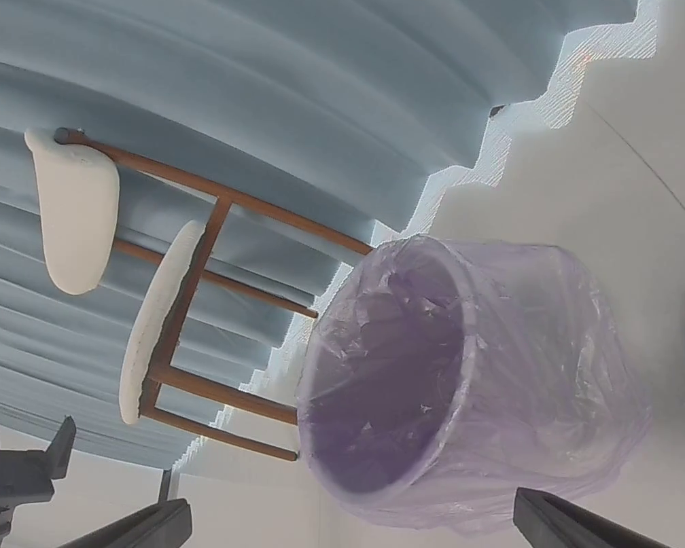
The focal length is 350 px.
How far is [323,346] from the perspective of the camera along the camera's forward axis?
1.179 ft

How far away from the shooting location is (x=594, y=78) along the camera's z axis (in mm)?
467

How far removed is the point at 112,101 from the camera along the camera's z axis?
56.8cm

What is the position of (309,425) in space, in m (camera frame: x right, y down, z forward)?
(-0.034, 0.151, 0.332)

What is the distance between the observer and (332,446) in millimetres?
314

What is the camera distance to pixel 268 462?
1.008 meters

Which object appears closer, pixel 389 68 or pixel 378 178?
pixel 389 68

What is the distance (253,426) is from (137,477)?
2838mm

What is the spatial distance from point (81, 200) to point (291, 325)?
2.322 feet

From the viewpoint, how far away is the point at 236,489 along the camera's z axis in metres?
1.188

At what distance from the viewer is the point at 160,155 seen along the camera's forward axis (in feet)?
2.138

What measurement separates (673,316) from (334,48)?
560 millimetres

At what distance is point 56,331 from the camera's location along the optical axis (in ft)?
3.551

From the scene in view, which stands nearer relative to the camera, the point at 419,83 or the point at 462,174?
the point at 419,83

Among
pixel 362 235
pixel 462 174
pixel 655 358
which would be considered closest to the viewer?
pixel 655 358

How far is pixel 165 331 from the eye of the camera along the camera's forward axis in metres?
0.512

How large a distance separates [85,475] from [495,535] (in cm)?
391.5

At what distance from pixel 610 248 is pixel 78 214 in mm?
959

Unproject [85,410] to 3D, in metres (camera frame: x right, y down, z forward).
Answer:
(-1.508, 0.732, 1.678)

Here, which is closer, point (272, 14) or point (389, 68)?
point (272, 14)

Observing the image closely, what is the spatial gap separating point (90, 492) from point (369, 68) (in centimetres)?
405.8

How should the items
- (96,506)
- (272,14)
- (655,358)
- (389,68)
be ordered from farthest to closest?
(96,506) → (389,68) → (272,14) → (655,358)

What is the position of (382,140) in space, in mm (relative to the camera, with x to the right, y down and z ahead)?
(77, -269, 694)
